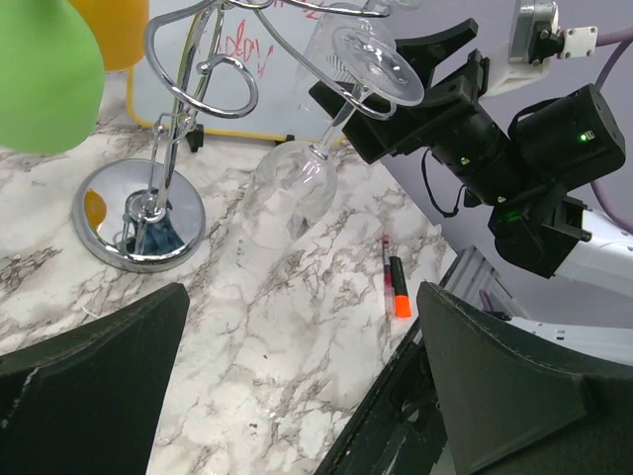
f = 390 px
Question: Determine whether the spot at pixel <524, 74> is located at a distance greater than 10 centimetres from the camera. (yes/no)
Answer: Yes

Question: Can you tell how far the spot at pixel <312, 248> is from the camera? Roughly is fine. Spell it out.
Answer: Fifty-nine centimetres

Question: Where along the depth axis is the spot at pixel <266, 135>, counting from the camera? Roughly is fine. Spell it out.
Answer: Sixty centimetres

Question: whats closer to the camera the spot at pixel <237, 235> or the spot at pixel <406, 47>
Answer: The spot at pixel <406, 47>

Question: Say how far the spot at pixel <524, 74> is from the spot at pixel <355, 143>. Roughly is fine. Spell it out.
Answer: Fourteen centimetres

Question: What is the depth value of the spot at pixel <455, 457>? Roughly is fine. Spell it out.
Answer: Eleven centimetres

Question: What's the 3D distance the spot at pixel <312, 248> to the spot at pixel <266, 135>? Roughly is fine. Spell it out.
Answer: Nineteen centimetres

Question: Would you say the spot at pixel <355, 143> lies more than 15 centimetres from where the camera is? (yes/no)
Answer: Yes

